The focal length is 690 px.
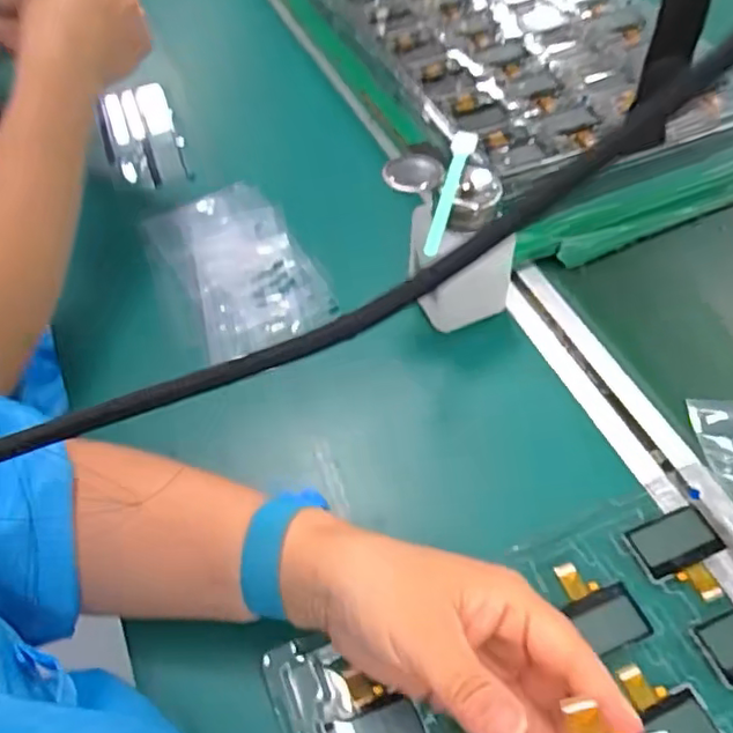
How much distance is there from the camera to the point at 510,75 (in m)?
0.60

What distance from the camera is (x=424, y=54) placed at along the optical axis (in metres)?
0.62

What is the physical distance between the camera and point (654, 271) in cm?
50.5

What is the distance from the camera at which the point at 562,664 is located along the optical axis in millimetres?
257

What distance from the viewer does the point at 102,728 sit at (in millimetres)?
252

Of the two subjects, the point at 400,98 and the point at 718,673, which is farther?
the point at 400,98

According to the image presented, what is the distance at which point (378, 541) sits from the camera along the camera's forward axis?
0.30 metres

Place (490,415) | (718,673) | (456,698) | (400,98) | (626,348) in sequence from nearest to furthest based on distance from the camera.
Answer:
(456,698) → (718,673) → (490,415) → (626,348) → (400,98)

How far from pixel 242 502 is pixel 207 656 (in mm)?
87

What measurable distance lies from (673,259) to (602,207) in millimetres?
63

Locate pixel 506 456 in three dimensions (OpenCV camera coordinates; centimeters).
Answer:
(8.5, 5.4, 41.5)

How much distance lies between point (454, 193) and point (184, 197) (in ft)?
0.87

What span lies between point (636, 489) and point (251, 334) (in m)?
0.27

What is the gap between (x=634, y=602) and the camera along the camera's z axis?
13.94 inches

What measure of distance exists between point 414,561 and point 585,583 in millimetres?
124

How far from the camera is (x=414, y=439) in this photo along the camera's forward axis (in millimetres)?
435

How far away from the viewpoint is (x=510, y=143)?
0.55m

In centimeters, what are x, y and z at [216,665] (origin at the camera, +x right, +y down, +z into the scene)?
(-7.7, 15.4, 34.9)

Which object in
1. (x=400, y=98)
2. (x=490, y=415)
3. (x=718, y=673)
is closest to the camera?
(x=718, y=673)

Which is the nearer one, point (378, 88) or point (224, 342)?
point (224, 342)

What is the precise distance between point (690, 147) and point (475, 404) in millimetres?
294

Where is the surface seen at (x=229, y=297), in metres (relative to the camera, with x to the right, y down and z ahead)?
(-0.099, -0.049, 0.494)

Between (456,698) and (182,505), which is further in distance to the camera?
(182,505)
